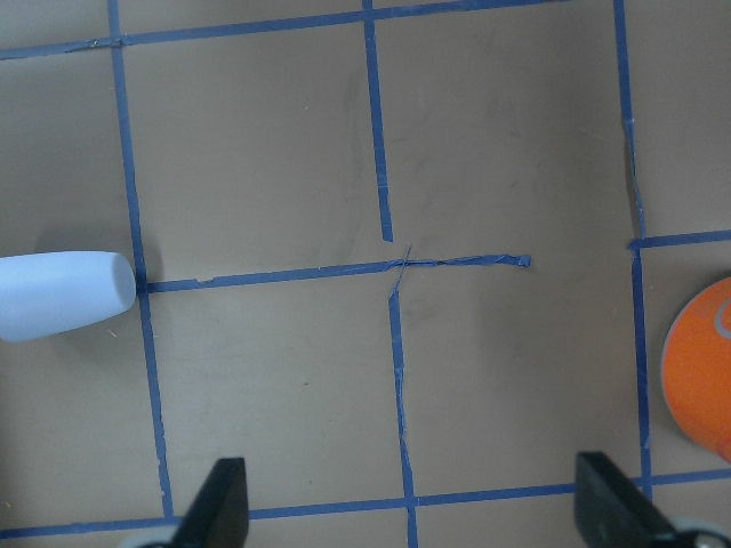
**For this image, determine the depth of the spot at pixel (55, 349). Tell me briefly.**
Estimated at 53.0 cm.

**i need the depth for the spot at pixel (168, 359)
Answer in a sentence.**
The depth is 52.9 cm.

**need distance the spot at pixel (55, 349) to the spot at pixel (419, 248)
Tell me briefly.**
About 37.8 cm.

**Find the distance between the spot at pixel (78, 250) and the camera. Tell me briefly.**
About 52.1 cm from the camera.

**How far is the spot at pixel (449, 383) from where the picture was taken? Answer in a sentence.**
That's 52.9 cm.

